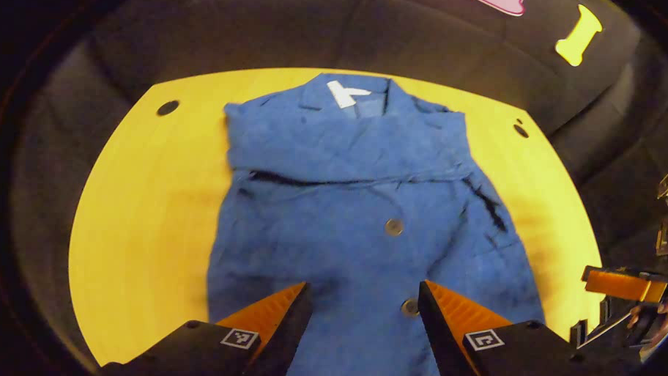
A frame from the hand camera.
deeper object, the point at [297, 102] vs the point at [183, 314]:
point at [297, 102]
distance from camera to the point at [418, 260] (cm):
23
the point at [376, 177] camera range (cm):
29
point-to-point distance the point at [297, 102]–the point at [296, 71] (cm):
16
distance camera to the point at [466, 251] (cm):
23
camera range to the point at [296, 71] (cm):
46
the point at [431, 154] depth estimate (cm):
32
